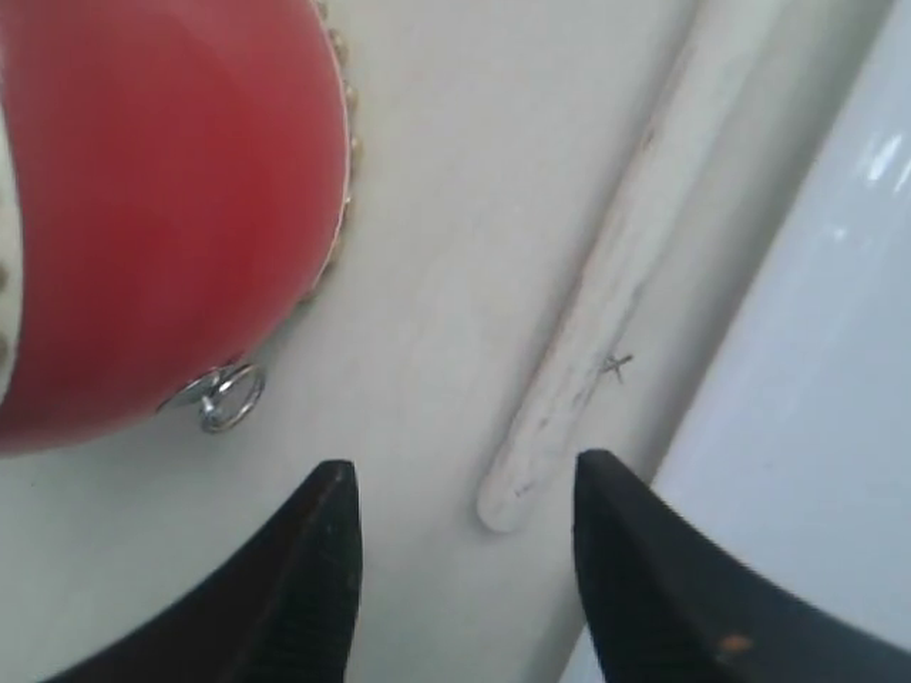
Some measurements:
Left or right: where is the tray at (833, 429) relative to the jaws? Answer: right
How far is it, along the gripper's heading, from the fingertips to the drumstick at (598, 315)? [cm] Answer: about 5.0 cm
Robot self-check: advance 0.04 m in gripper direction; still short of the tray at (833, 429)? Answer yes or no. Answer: no
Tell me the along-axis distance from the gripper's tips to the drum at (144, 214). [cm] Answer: about 0.8 cm
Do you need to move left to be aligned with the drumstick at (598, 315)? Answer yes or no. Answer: no
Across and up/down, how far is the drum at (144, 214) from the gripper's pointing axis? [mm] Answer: left: 49 mm, up: 50 mm
